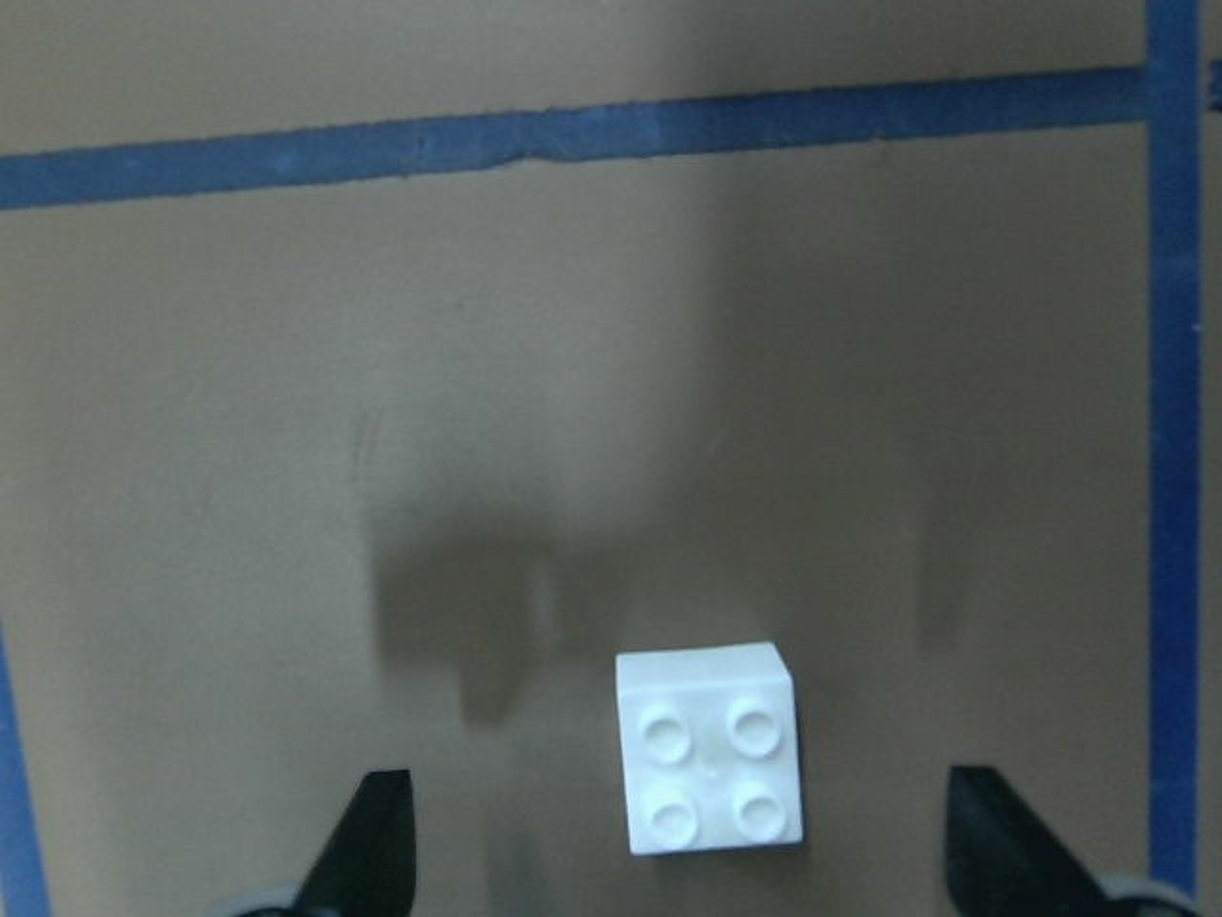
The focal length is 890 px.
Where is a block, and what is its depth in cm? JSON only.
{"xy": [707, 715], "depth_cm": 16.3}
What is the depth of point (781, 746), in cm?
16.3
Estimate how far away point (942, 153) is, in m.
0.167
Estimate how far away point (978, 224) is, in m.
0.169
